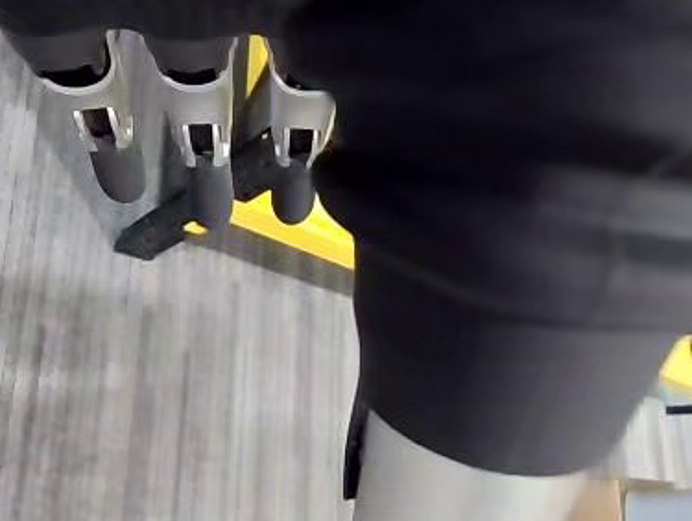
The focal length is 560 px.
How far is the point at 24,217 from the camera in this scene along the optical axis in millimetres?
604

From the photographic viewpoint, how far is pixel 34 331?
58.1cm

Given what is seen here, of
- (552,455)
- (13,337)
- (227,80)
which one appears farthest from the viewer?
(13,337)

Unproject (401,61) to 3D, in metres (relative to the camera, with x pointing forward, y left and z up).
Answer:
(0.054, -0.005, 0.018)

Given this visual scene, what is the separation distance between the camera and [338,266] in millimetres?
908

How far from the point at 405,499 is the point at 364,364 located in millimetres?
19

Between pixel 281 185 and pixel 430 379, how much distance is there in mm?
117

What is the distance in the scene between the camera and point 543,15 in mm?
48

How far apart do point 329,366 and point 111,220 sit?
0.38m

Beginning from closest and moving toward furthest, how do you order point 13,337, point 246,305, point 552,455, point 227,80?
point 552,455, point 227,80, point 13,337, point 246,305

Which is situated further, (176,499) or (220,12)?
(176,499)

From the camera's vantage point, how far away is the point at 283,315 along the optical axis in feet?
2.65

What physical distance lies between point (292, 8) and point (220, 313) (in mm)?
702

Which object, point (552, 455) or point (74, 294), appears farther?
point (74, 294)

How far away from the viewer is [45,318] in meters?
0.59

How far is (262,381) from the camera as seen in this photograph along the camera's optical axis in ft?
2.48

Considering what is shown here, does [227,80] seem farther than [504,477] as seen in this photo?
Yes

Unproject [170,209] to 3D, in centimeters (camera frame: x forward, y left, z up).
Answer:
(68.0, 21.7, 6.1)

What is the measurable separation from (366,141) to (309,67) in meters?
0.01

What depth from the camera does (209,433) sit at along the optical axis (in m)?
0.68

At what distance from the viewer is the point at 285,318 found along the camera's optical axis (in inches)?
31.78

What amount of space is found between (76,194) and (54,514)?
0.35 m

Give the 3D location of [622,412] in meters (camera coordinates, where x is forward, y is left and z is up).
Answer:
(0.065, -0.031, -0.018)
